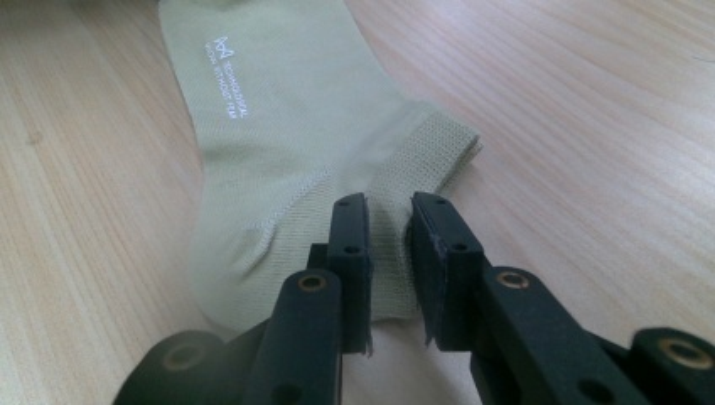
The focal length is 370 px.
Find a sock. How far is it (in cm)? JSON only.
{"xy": [314, 135], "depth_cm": 12.7}
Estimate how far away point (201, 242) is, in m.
0.119
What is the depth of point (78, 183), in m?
0.129
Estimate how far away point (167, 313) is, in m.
0.108
